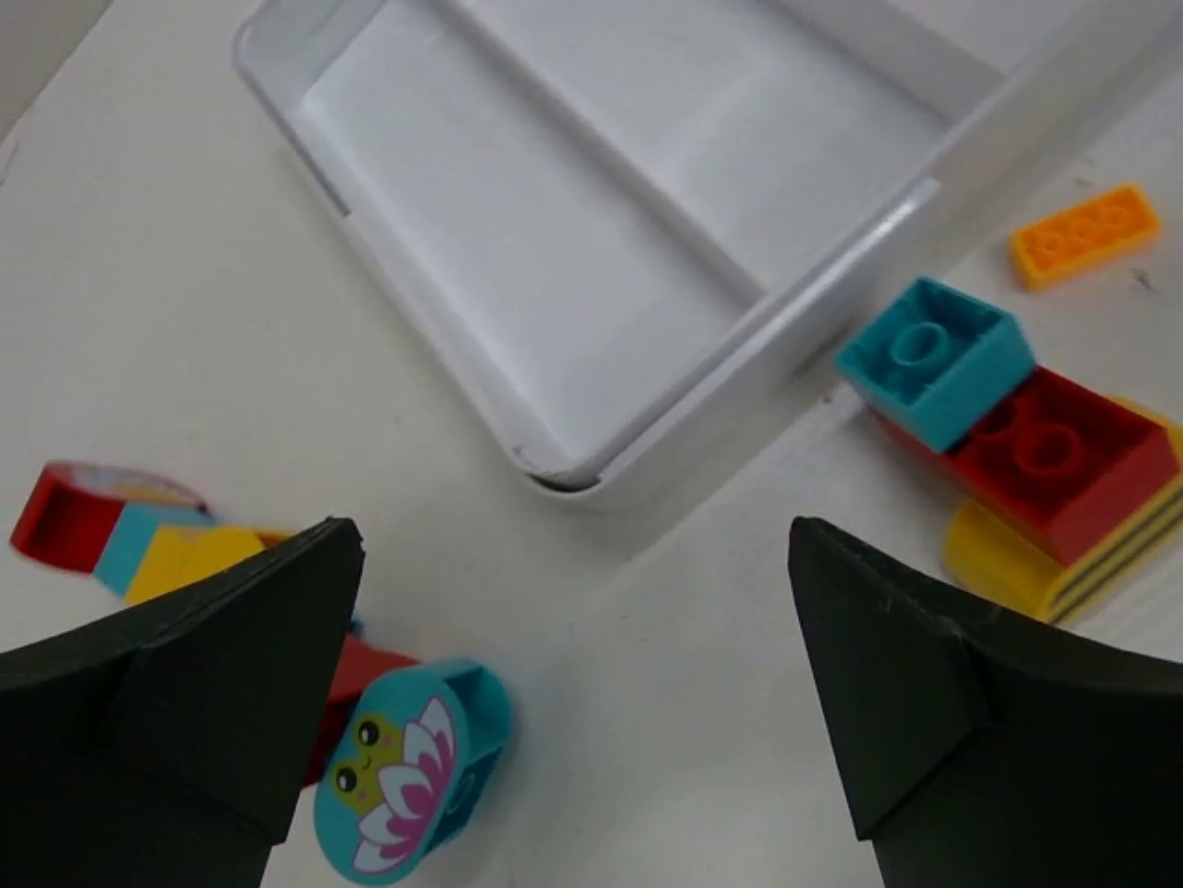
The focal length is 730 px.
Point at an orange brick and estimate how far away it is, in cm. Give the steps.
Location: (1085, 235)
Edge pixels: (1073, 208), (1098, 266)
Size in pixels = sqrt((1098 - 1073)^2 + (266 - 208)^2) = 63 px
True size ≈ 1.7 cm
Depth = focal length * true size / size in pixels = 730 * 1.7 / 63 = 19.7 cm
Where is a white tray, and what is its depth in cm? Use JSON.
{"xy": [625, 208], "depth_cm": 25.4}
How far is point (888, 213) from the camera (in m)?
0.183
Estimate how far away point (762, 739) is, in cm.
20.8
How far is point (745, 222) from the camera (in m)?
0.234
